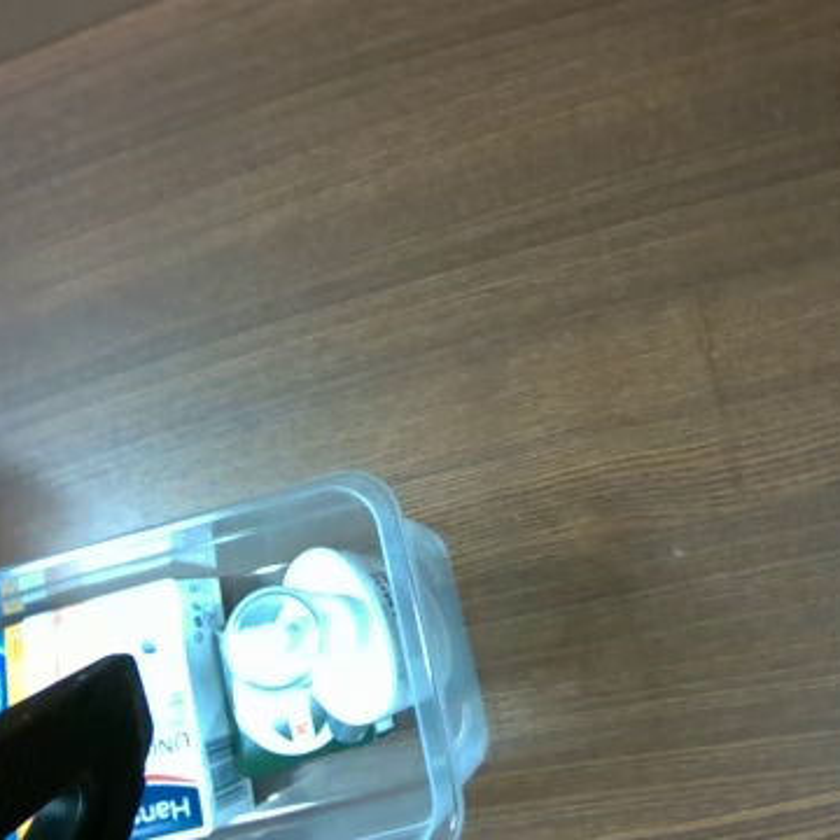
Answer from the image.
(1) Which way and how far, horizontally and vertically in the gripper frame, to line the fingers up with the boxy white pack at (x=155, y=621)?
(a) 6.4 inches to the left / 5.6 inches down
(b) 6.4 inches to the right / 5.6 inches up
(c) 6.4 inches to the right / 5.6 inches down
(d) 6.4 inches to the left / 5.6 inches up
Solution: a
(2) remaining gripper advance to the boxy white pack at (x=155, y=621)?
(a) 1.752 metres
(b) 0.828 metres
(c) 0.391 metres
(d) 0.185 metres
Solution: d
